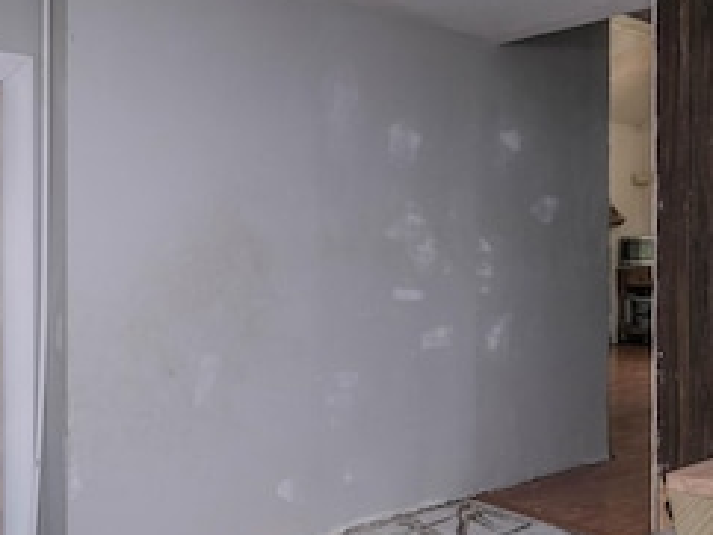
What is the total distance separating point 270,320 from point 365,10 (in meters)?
1.15

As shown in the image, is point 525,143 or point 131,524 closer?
point 131,524

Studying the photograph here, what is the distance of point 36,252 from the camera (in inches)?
97.6

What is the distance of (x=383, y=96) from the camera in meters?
3.06

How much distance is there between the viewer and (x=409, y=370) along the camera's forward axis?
3170 millimetres

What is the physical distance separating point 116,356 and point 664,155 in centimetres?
166

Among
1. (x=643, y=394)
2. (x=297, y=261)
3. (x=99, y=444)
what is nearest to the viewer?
(x=99, y=444)

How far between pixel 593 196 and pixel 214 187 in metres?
1.91

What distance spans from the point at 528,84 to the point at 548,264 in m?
0.77

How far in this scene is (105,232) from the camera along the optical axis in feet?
7.89

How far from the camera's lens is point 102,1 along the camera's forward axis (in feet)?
7.84

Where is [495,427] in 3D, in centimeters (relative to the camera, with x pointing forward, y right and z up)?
(347, 57, -65)

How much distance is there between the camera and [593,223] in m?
3.81

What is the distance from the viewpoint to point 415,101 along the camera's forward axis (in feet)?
10.4

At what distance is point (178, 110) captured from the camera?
2.55m

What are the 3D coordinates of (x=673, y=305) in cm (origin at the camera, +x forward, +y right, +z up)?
(240, 89, -11)

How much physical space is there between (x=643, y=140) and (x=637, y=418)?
5807mm

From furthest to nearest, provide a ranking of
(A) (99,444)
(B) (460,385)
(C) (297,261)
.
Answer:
(B) (460,385), (C) (297,261), (A) (99,444)

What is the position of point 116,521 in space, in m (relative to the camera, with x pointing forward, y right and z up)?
(2.44, -0.69, -0.73)

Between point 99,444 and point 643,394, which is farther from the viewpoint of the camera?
point 643,394

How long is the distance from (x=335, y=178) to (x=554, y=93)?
126 centimetres

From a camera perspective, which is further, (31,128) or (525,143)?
(525,143)

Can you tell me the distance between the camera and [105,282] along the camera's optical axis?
94.7 inches
